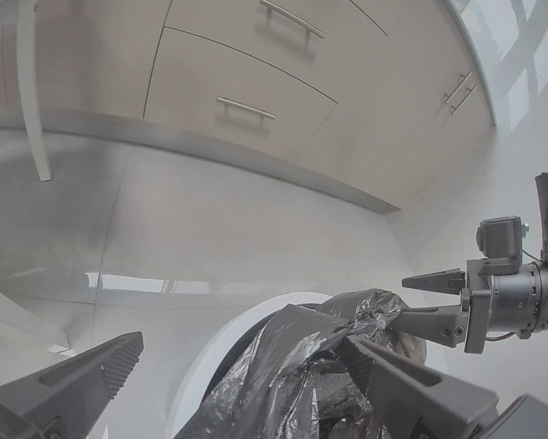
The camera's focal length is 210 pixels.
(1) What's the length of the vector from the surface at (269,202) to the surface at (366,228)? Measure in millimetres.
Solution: About 544 millimetres.
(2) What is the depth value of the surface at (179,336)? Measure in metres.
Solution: Roughly 0.295 metres from the viewpoint.
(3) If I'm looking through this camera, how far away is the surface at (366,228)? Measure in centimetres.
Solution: Its depth is about 95.5 centimetres.
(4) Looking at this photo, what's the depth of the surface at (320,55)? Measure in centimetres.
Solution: It's roughly 41.9 centimetres from the lens.
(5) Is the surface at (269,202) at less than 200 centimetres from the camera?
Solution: yes
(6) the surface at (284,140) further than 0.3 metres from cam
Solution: yes
